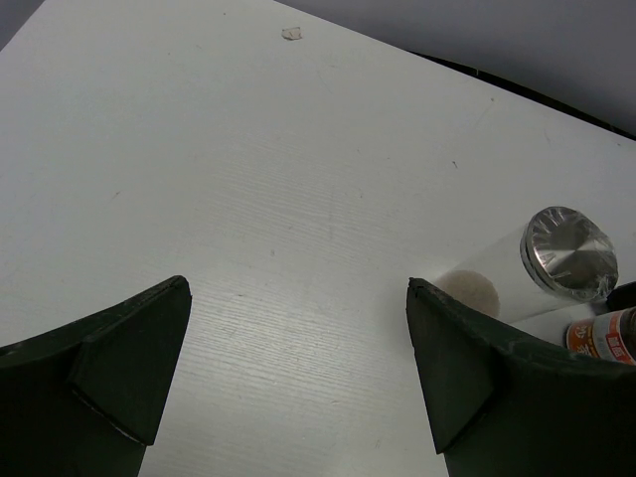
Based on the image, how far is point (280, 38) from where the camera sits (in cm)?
49.2

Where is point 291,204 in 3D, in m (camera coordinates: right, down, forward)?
(-0.019, -0.039, 0.399)

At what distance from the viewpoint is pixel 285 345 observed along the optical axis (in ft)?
1.119

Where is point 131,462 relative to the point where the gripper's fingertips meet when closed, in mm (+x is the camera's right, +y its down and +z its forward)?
(-42, 42, -47)

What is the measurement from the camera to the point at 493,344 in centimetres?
8.2

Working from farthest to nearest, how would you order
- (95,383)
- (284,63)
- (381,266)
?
(284,63) → (381,266) → (95,383)

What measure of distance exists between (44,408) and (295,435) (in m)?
0.278

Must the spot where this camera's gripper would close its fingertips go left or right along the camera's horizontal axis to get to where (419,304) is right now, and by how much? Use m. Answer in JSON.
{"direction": "right", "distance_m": 0.042}

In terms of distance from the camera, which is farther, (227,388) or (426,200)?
(426,200)

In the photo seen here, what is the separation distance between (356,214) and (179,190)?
18.0 cm

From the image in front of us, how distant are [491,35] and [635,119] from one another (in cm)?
27.8

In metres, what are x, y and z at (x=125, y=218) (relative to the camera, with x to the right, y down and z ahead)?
(-0.168, -0.022, 0.353)

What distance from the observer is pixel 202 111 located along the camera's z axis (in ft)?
1.375

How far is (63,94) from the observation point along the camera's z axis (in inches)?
15.28

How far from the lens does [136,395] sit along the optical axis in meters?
0.104

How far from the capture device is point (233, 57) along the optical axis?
0.461m

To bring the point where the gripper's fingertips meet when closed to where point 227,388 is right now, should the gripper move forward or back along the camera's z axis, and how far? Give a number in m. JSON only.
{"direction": "forward", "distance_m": 0.167}

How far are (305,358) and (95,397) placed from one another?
26.8 centimetres

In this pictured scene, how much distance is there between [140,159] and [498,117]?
458mm

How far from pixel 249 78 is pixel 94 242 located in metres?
0.253

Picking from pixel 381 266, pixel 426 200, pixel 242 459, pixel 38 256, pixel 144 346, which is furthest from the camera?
pixel 426 200

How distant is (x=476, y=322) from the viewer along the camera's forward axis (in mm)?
97

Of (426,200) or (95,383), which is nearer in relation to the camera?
(95,383)

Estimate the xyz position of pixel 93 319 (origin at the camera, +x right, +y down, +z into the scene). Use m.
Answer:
(-0.055, 0.020, 0.098)

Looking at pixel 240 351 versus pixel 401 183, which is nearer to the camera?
pixel 240 351

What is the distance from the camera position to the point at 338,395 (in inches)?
13.16

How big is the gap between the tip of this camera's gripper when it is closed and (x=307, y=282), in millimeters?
221
